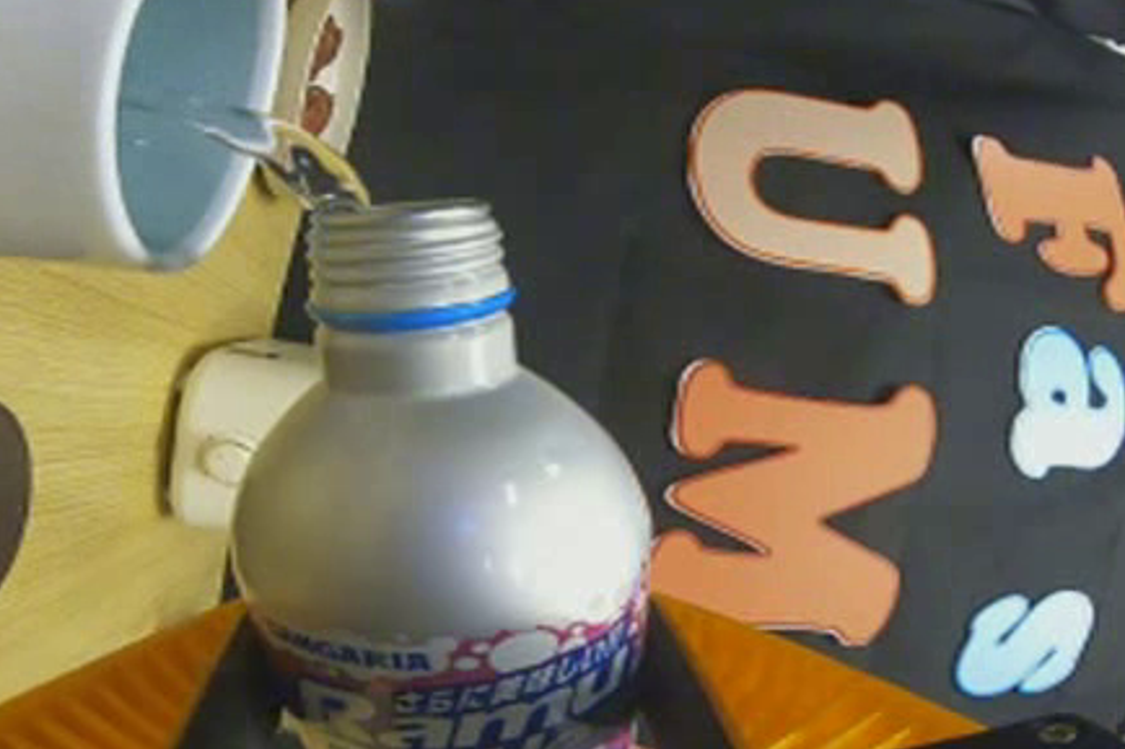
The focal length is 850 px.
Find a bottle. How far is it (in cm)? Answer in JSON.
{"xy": [441, 527], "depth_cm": 10.3}
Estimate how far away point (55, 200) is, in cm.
9.7
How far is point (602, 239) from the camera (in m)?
0.76
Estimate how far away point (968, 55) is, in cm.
75.7
